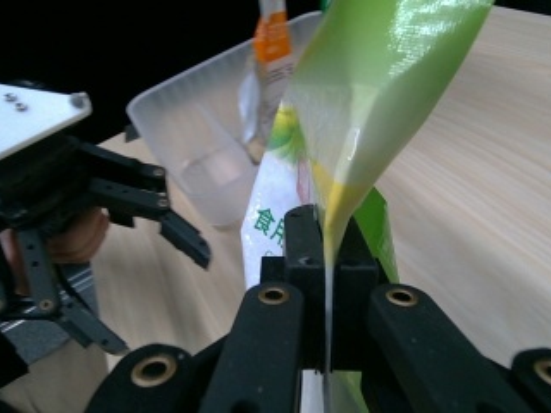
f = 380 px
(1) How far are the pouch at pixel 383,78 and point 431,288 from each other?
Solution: 21.7 cm
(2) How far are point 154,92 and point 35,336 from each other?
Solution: 112.6 cm
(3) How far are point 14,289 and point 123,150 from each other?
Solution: 32.7 cm
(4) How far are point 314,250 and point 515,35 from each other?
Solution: 50.6 cm
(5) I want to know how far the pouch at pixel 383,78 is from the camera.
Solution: 6.9 cm
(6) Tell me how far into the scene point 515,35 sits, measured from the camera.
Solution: 44.4 cm
